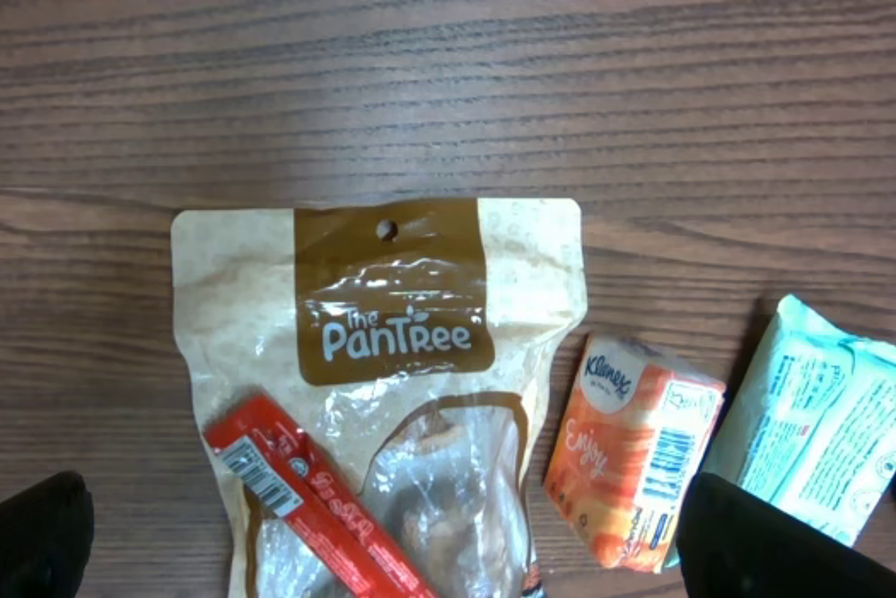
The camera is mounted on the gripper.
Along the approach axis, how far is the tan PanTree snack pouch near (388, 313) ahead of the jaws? 10.8 cm
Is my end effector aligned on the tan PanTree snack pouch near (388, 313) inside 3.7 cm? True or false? True
